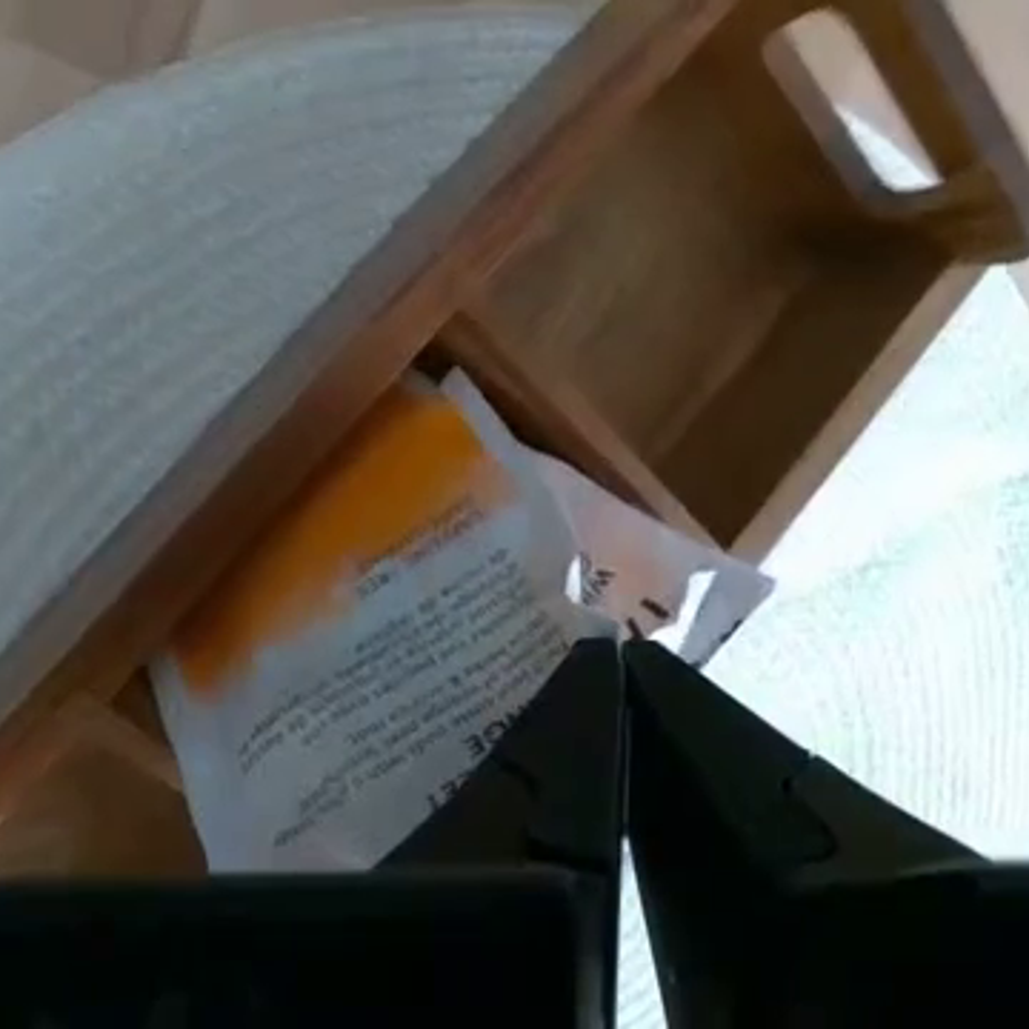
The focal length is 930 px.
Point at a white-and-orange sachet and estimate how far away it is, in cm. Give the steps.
Position in the image: (370, 613)
Endpoints: (208, 863), (588, 483)
Size in the image = √((588 − 208)² + (863 − 483)²) = 537 px
Physical size ≈ 7.2 cm
Distance = focal length × physical size / size in the image = 930 × 7.2 / 537 = 12.5 cm
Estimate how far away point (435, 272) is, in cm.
13.5
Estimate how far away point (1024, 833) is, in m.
0.288
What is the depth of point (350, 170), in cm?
17.2
